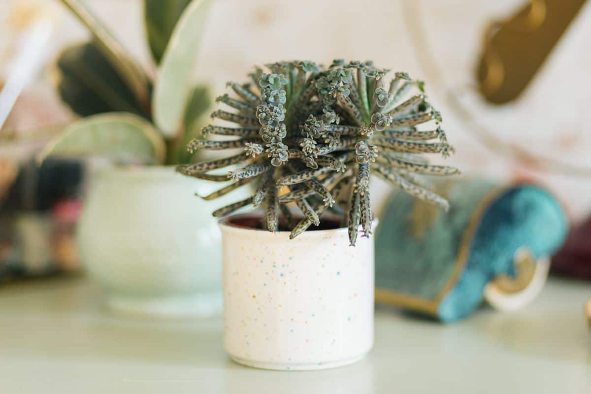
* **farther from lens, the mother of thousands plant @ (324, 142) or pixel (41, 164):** pixel (41, 164)
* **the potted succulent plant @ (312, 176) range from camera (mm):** 529
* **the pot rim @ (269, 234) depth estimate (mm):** 547
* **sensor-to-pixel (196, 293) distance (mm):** 691
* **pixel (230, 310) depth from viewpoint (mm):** 567
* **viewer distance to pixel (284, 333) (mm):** 549
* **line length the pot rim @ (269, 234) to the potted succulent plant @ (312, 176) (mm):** 41
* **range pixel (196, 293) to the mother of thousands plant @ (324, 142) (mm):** 199
